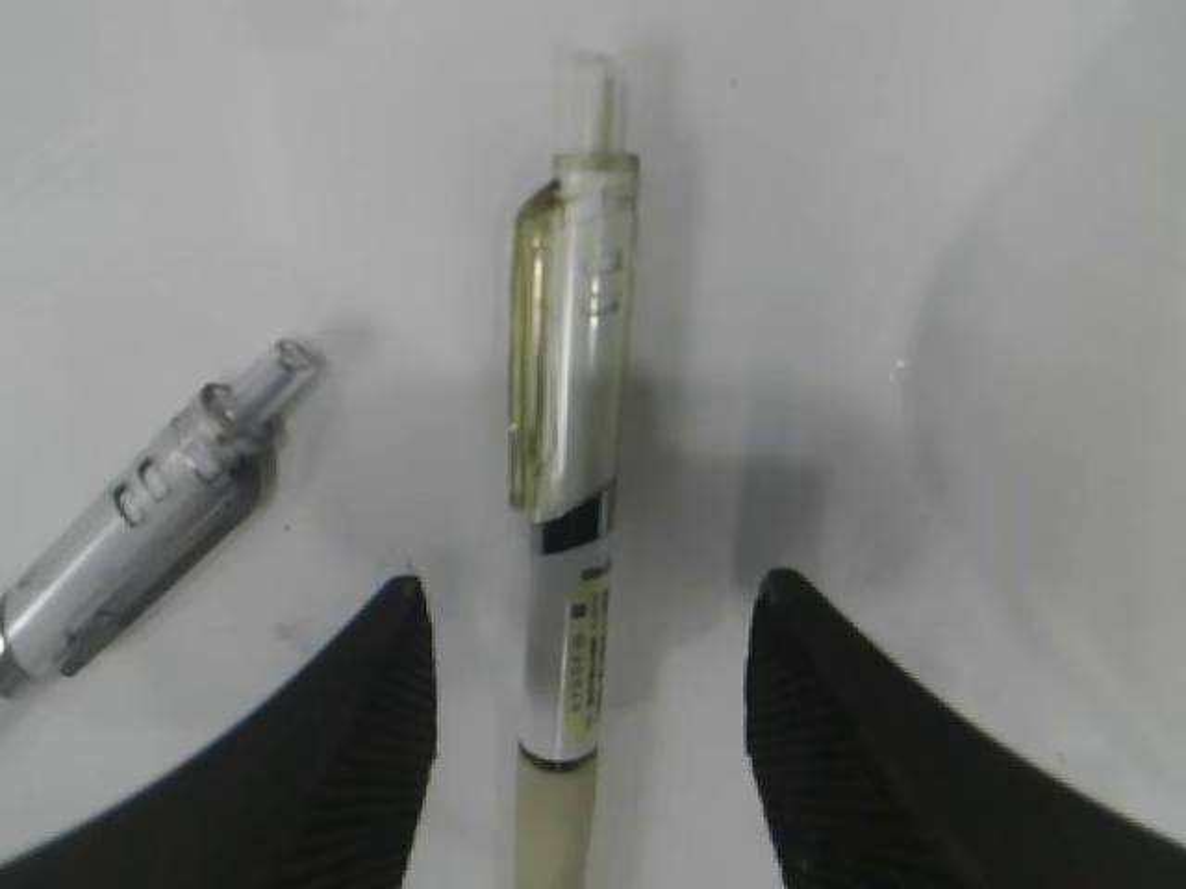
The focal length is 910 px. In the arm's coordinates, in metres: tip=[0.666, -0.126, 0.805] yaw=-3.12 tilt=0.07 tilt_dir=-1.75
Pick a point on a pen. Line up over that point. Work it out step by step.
Pen: pixel (575, 230)
Going straight down, the gripper lands at: (586, 589)
Error right in the image ≈ -0.001 m
Error up in the image ≈ 0.047 m
Image right, in the arm's axes = (cos(yaw), sin(yaw)) = (cos(-3.12), sin(-3.12)) = (-1.000, -0.022)
Image up, in the arm's axes = (-sin(yaw), cos(yaw)) = (0.022, -1.000)
Move = error right * image right + error up * image up = -0.001 * (-1.000, -0.022) + 0.047 * (0.022, -1.000) = (0.002, -0.047) m
Goal = tip + move = (0.666, -0.126) + (0.002, -0.047) = (0.668, -0.173) m
Distance to move = sqrt(0.002^2 + (-0.047)^2) = 0.047 m
Lined up before moving (within 0.02 m)? 0.047 >= 0.02, so no
